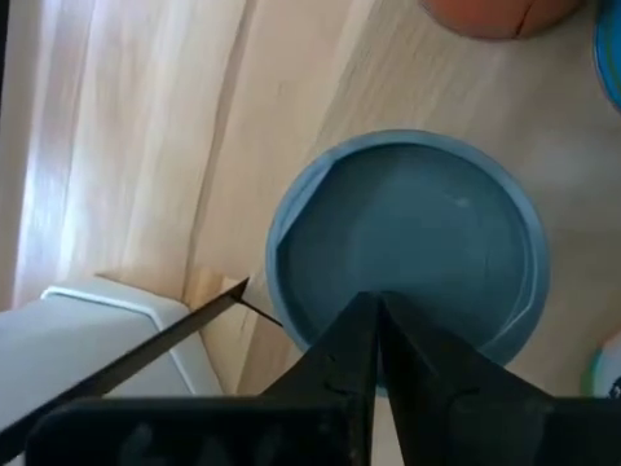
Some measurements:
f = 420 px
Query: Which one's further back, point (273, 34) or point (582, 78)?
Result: point (273, 34)
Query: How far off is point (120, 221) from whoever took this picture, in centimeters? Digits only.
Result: 25.7
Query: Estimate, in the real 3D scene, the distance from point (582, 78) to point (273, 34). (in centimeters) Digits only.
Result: 13.8
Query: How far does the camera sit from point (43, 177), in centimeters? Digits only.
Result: 26.8
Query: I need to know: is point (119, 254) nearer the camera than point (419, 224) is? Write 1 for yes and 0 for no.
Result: 0
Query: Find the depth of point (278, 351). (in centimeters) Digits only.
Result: 24.2
